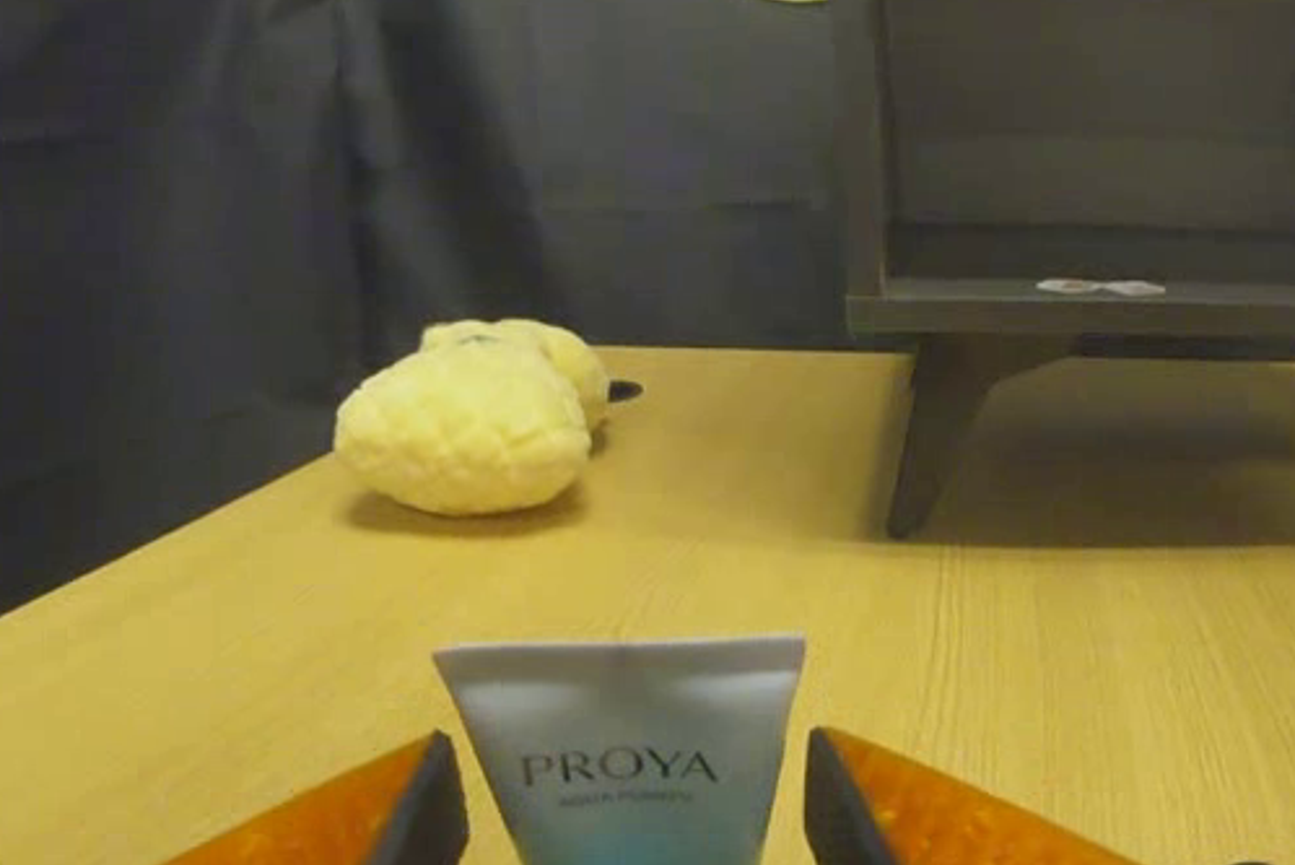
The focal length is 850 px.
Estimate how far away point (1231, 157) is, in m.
0.477
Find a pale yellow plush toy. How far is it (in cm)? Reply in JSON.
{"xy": [471, 424], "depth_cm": 43.3}
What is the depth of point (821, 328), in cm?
89.7
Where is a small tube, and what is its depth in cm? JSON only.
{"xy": [631, 728], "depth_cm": 11.3}
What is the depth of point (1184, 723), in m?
0.224
